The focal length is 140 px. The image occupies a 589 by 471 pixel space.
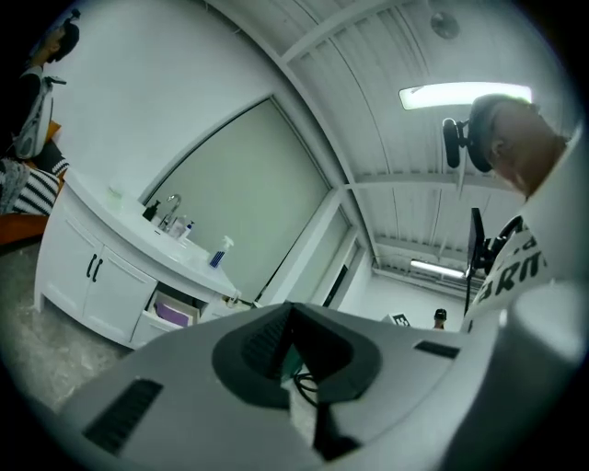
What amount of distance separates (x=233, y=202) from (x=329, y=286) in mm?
2040

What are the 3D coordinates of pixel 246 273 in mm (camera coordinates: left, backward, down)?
(532, -1511, 433)

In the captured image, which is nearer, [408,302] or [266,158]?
[266,158]

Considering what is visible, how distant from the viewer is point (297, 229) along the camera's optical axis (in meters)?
1.898

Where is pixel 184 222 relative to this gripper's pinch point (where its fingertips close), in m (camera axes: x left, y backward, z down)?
(0.768, -0.720, -0.149)

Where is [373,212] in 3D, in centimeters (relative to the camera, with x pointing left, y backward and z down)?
(-161.7, -255.7, -48.1)

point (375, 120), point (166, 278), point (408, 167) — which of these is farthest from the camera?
point (408, 167)

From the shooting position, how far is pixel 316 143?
5.312 ft

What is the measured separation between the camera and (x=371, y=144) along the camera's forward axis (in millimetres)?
1508

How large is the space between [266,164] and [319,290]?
85.01 inches

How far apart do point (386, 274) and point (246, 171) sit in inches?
172.61

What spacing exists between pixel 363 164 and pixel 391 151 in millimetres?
477

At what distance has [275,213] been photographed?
1.620 m

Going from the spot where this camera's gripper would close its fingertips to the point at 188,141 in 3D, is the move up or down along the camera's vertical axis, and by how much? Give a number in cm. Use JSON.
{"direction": "up", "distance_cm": 76.3}

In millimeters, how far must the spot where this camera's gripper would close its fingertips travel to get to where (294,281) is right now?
1728

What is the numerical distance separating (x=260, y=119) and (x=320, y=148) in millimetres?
840

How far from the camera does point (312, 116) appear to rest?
4.837 feet

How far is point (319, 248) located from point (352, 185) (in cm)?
116.7

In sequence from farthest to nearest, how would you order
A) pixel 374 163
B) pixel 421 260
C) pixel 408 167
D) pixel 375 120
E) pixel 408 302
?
pixel 408 302 > pixel 421 260 > pixel 374 163 > pixel 408 167 > pixel 375 120

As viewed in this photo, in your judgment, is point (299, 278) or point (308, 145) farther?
point (299, 278)

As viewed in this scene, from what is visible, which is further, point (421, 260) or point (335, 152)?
point (421, 260)

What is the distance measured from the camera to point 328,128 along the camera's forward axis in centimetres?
144.1

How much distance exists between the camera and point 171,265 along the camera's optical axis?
48.4 cm

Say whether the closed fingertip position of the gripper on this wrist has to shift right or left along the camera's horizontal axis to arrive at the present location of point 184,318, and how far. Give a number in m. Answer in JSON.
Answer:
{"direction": "left", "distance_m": 0.555}

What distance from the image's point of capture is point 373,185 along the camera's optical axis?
1815mm

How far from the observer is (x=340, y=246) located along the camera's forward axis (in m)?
2.679

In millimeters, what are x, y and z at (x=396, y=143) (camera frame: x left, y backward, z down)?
(-1271, -1292, -1134)
